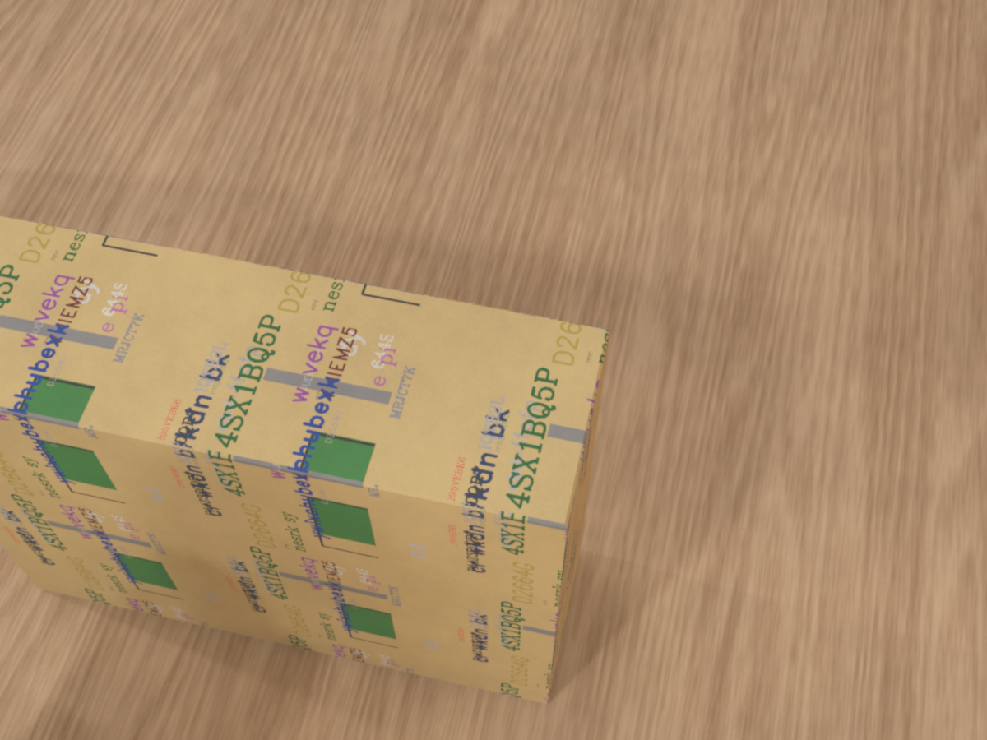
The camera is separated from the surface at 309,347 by 340 mm.
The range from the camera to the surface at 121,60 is 619 mm.
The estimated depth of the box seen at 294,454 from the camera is 322 mm.
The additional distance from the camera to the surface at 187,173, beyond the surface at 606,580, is 110 mm.
